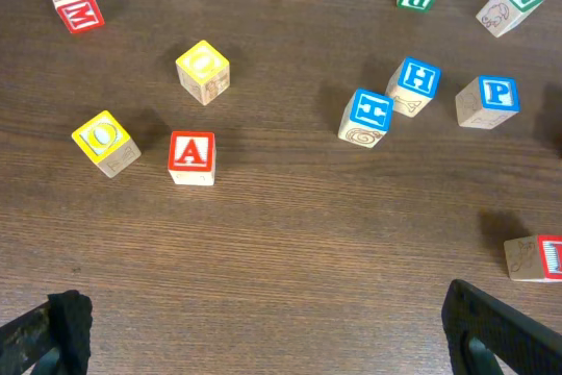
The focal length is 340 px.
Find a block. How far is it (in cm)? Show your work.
Location: (102, 139)
Endpoints: (88, 122), (125, 166)
Size in the image = √((125 − 88)² + (166 − 122)²) = 57 px
Real size ≈ 4.0 cm
Distance from the camera = focal length × real size / size in the image = 340 × 4.0 / 57 = 23.9 cm
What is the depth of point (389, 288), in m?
0.25
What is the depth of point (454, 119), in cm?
29.2
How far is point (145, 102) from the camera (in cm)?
28.1
